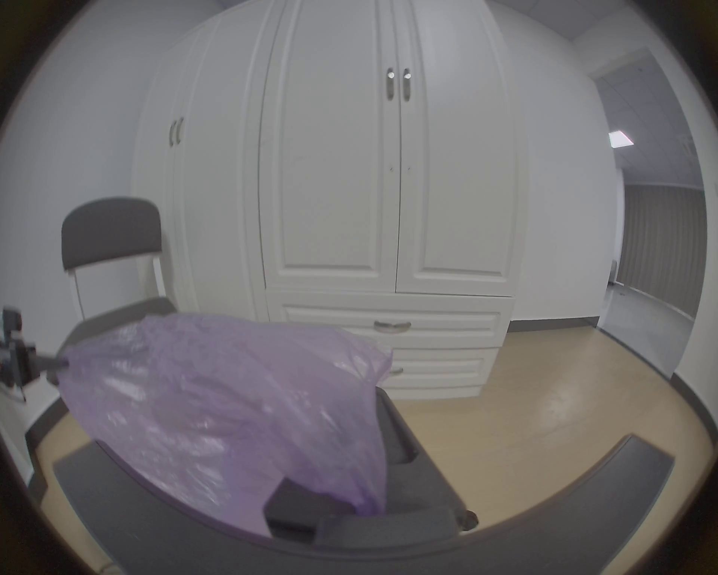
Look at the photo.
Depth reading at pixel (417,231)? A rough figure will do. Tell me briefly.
I'd estimate 49 cm.
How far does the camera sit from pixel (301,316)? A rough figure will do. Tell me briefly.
About 59 cm.
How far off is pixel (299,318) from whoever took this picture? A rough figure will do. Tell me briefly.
Depth: 59 cm.
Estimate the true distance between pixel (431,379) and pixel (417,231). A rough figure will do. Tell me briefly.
About 51 cm apart.
